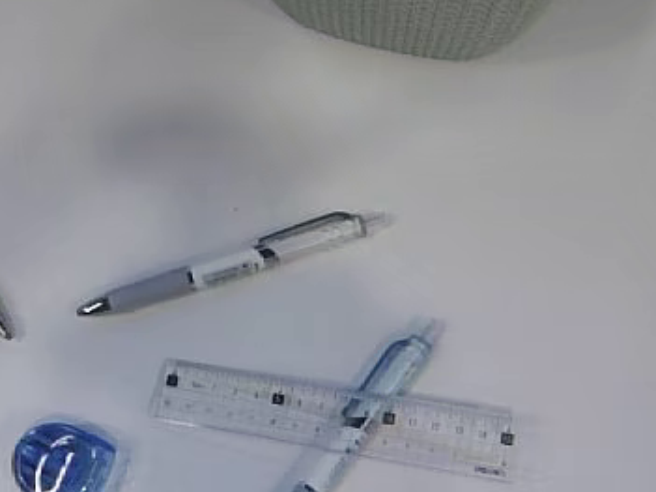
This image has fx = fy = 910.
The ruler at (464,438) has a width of 0.030 meters.
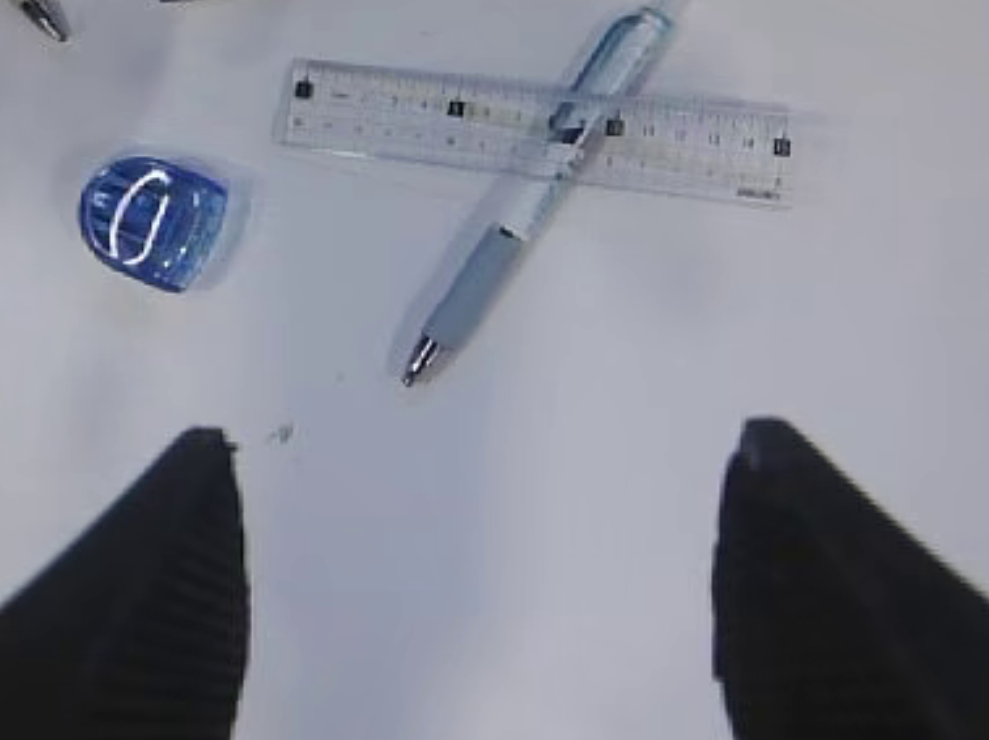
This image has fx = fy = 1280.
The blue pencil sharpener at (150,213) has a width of 0.042 meters.
